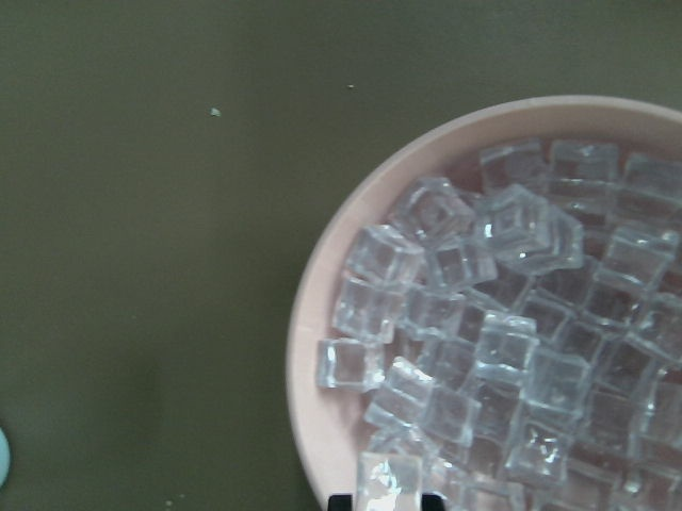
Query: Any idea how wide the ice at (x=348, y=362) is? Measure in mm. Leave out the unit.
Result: 29
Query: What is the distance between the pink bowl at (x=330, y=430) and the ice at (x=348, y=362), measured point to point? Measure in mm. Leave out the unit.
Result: 31
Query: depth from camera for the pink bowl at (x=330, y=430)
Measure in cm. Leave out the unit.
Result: 20.8
